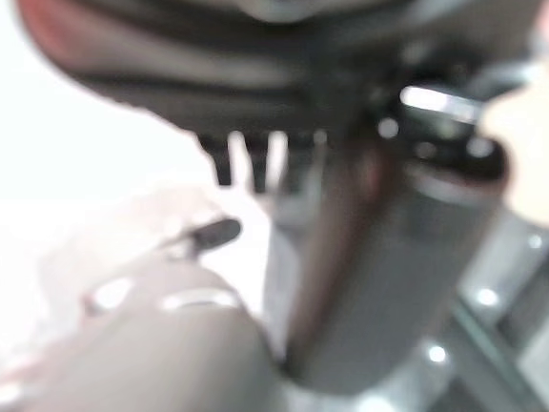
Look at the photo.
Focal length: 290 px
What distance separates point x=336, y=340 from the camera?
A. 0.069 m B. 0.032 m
A
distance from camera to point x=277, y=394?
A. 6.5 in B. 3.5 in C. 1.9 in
B
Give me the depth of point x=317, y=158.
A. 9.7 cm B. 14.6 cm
B
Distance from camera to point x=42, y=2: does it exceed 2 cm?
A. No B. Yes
B
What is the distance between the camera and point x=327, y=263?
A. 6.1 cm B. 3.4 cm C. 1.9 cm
A
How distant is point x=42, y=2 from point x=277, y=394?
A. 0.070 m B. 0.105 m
B
